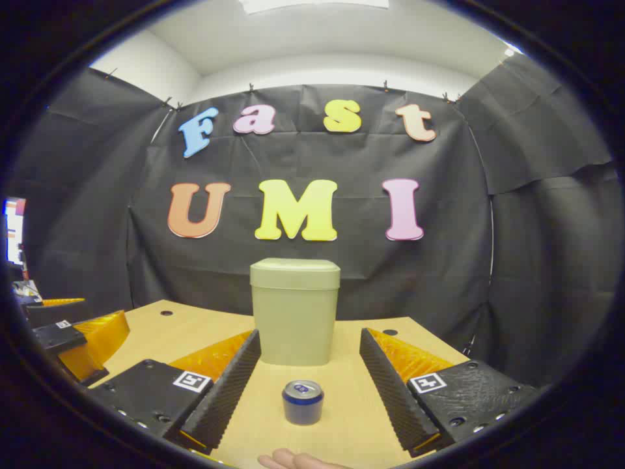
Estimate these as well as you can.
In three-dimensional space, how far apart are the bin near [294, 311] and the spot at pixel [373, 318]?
0.53 m
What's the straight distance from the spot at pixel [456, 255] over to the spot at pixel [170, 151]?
1.56 m
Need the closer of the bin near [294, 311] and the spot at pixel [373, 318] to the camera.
The bin near [294, 311]
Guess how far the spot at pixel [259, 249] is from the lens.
0.84 m
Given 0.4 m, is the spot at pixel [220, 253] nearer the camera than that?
Nope
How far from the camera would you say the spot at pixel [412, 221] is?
0.78 m
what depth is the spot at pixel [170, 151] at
0.86 m
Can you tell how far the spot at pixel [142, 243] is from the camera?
0.78 m
